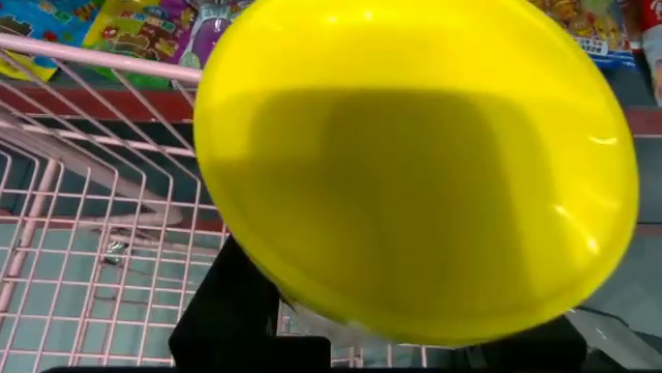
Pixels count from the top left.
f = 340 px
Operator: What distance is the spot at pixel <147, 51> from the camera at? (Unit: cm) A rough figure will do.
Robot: About 40 cm.
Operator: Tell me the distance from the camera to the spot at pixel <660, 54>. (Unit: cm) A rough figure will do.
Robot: About 44 cm.
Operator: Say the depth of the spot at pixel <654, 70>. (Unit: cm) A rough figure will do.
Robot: About 44 cm.
